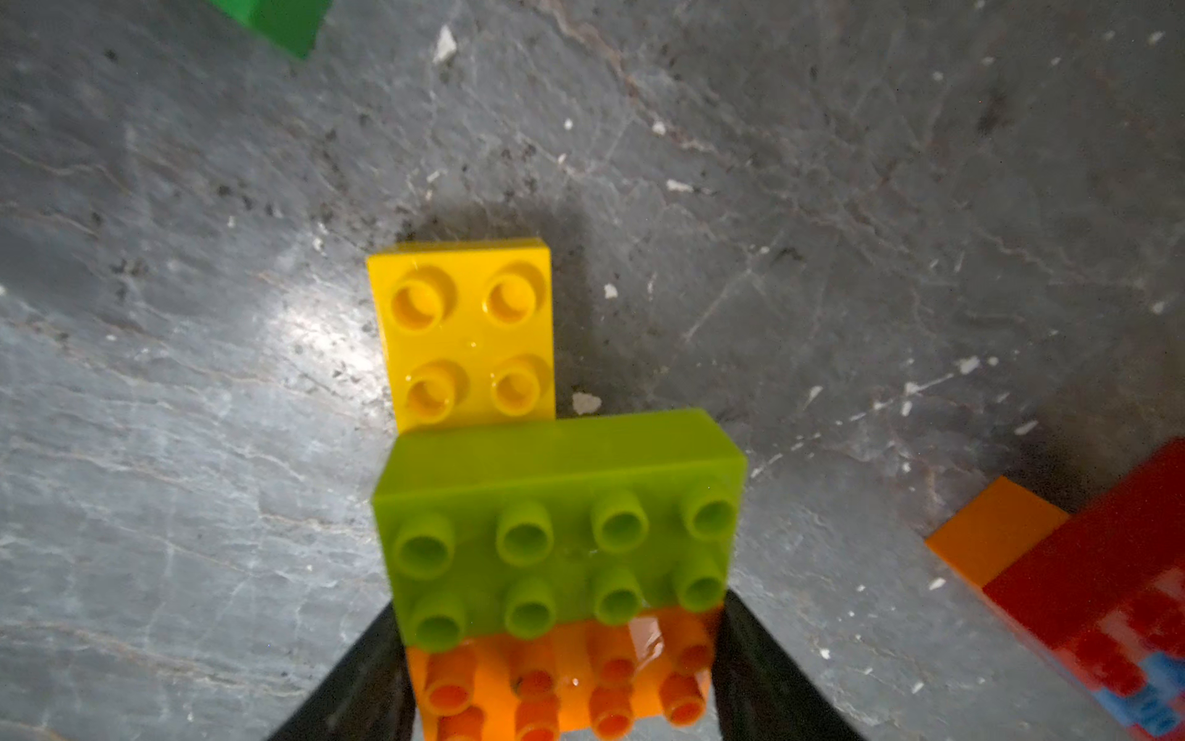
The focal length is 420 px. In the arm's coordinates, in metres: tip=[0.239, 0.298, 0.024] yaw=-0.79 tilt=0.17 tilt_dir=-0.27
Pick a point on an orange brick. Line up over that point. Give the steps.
Orange brick: pixel (1006, 520)
Where the gripper would land: (575, 608)
Gap right in the image ≈ 0.136 m
Gap up in the image ≈ -0.004 m
Image right, in the arm's axes = (cos(yaw), sin(yaw)) = (cos(-0.79), sin(-0.79)) = (0.704, -0.710)
Image up, in the arm's axes = (-sin(yaw), cos(yaw)) = (0.710, 0.704)
Move = gap right × image right + gap up × image up = 0.136 × (0.704, -0.710) + (-0.004) × (0.710, 0.704) = (0.093, -0.099) m
Target = tip + move = (0.239, 0.298) + (0.093, -0.099) = (0.332, 0.199) m
Distance to move = √(0.093² + (-0.099)²) = 0.136 m
Lined up before the move (within 0.02 m)? 0.136 ≥ 0.02, so no
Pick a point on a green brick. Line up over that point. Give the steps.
Green brick: pixel (545, 523)
Where the gripper would land: (575, 608)
Gap right in the image ≈ -0.008 m
Gap up in the image ≈ 0.036 m
Image right, in the arm's axes = (cos(yaw), sin(yaw)) = (cos(-0.79), sin(-0.79)) = (0.704, -0.710)
Image up, in the arm's axes = (-sin(yaw), cos(yaw)) = (0.710, 0.704)
Move = gap right × image right + gap up × image up = -0.008 × (0.704, -0.710) + 0.036 × (0.710, 0.704) = (0.020, 0.031) m
Target = tip + move = (0.239, 0.298) + (0.020, 0.031) = (0.259, 0.329) m
Distance to move = √(0.020² + 0.031²) = 0.037 m
Lined up before the move (within 0.02 m)? 0.037 ≥ 0.02, so no
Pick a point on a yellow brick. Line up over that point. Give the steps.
Yellow brick: pixel (463, 297)
Where the gripper would land: (575, 608)
Gap right in the image ≈ -0.020 m
Gap up in the image ≈ 0.066 m
Image right, in the arm's axes = (cos(yaw), sin(yaw)) = (cos(-0.79), sin(-0.79)) = (0.704, -0.710)
Image up, in the arm's axes = (-sin(yaw), cos(yaw)) = (0.710, 0.704)
Move = gap right × image right + gap up × image up = -0.020 × (0.704, -0.710) + 0.066 × (0.710, 0.704) = (0.033, 0.061) m
Target = tip + move = (0.239, 0.298) + (0.033, 0.061) = (0.272, 0.359) m
Distance to move = √(0.033² + 0.061²) = 0.069 m
Lined up before the move (within 0.02 m)? 0.069 ≥ 0.02, so no
